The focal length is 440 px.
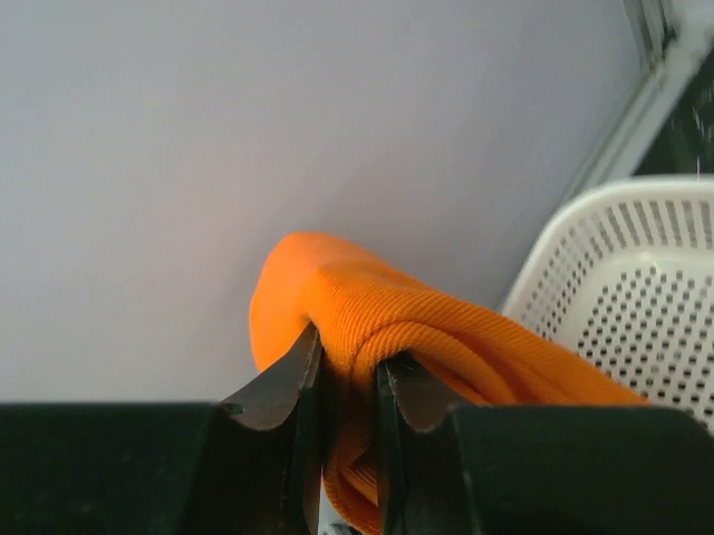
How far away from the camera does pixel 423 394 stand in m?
0.083

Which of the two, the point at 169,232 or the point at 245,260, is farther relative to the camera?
the point at 245,260

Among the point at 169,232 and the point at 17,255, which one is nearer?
the point at 17,255

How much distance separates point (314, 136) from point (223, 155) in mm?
75

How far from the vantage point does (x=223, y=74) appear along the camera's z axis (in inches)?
11.78

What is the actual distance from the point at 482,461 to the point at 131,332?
340 millimetres

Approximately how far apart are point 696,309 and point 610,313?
68mm

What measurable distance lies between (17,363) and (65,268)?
0.241ft

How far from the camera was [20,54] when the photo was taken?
24.1 cm

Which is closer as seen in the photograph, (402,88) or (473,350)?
(473,350)

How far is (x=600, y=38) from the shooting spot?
49.9 centimetres

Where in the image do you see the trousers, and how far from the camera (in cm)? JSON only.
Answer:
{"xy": [369, 318], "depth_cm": 10.2}

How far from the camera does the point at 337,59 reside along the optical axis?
1.115 feet

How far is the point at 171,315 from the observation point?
0.337 metres

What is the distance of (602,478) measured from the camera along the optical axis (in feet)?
0.102

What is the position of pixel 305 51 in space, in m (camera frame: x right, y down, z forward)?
(-0.040, -0.165, 0.324)

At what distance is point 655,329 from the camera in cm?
39.1

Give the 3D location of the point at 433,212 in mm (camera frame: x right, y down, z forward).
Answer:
(77, -61, 449)
